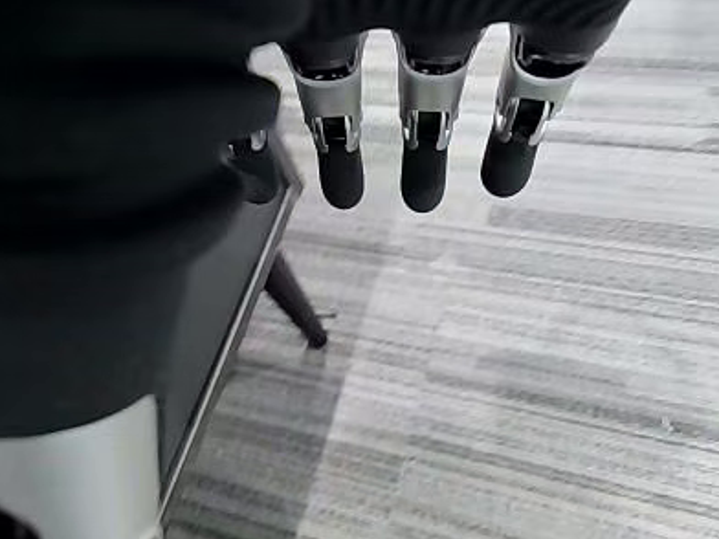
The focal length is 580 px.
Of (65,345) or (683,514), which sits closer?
(65,345)

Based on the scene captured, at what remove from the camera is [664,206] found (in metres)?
0.635

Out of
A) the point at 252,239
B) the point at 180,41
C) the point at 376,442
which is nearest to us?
the point at 180,41

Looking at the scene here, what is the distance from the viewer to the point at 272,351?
0.652 m

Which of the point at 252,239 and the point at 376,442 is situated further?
the point at 376,442

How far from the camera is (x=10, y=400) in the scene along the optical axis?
62mm

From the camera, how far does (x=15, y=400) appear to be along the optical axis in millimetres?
62

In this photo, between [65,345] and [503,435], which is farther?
[503,435]

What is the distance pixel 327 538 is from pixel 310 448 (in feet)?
0.298

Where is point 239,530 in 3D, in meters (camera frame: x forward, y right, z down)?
(0.560, -0.120, 0.262)

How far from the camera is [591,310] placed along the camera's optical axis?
593 millimetres

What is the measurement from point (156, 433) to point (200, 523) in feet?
1.836

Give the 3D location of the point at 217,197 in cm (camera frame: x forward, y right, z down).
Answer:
(6.9, -1.6, -0.8)

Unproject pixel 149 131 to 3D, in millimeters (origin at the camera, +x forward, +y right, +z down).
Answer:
(58, -20, -13)

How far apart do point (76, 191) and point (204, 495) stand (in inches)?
23.45

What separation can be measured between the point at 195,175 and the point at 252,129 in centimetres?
1.0

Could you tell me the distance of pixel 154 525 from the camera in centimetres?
8.4

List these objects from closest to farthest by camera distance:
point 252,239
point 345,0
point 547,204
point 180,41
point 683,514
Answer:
point 180,41, point 345,0, point 252,239, point 683,514, point 547,204

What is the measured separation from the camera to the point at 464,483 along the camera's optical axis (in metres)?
0.534

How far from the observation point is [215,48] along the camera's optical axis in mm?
59

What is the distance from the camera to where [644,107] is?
0.704 metres

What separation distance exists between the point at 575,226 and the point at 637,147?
0.126m

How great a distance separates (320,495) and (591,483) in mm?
260
